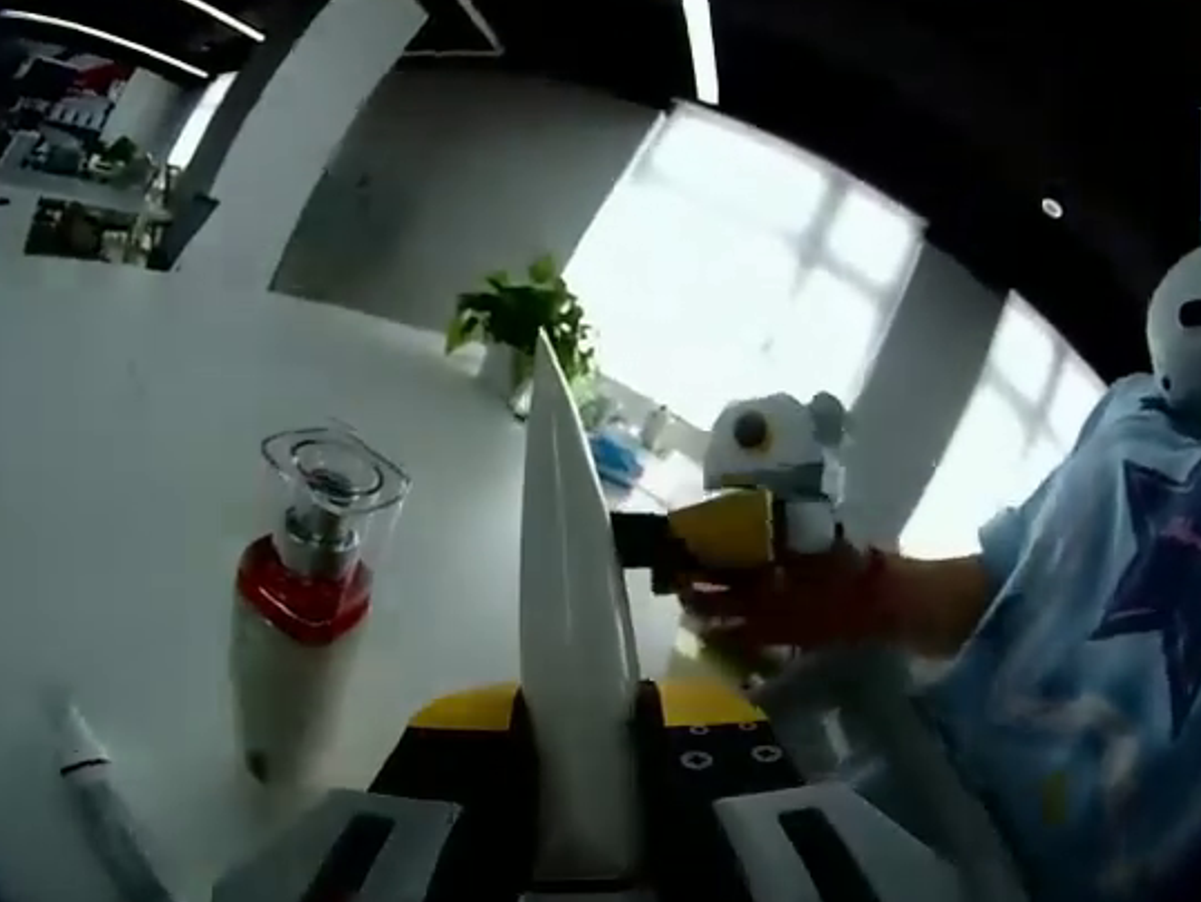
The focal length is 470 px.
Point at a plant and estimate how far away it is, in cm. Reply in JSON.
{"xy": [505, 311], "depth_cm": 111.9}
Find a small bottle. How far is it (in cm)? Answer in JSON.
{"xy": [302, 577], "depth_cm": 11.5}
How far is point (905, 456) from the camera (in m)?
2.10
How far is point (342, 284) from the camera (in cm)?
269.9
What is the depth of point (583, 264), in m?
2.52
